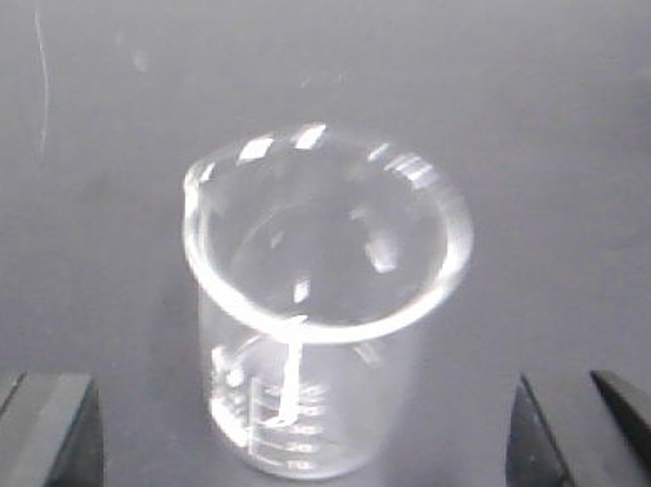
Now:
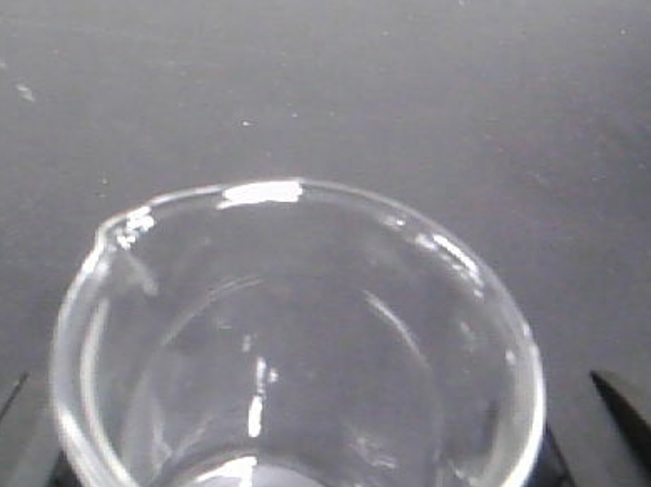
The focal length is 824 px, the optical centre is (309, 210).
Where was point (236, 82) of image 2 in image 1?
[297, 50]
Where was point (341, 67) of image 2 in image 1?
[379, 36]
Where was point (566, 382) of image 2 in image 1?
[539, 269]
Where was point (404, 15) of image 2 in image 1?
out of view
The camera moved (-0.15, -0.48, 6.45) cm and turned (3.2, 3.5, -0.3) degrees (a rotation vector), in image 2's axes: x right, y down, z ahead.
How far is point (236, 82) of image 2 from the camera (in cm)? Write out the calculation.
In image 1: (297, 50)
Lens distortion: small
Without the rotation = (297, 50) rotated by (-3.2, -3.5, 0.3) degrees = (248, 97)
Disparity in y = 97 - 82 = 15 px
Pixels from centre = 97 - 210 = -113 px
Depth = (focal length * move down - pixels from centre * move ahead) / disparity = (824 * (-0.48) - (-113) * 6.45) / 15 = (-395.52 - (-728.85)) / 15 = 333.33 / 15 = 22.2 cm
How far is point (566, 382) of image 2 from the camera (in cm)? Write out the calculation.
In image 1: (539, 269)
Lens distortion: small
Without the rotation = (539, 269) rotated by (-3.2, -3.5, 0.3) degrees = (486, 315)
Disparity in x = 486 - 566 = -80 px
Pixels from centre = 486 - 309 = 177 px
Depth = (focal length * move right - pixels from centre * move ahead) / disparity = (824 * (-0.15) - 177 * 6.45) / (-80) = (-123.6 - 1141.65) / (-80) = -1265.25 / (-80) = 15.8 cm
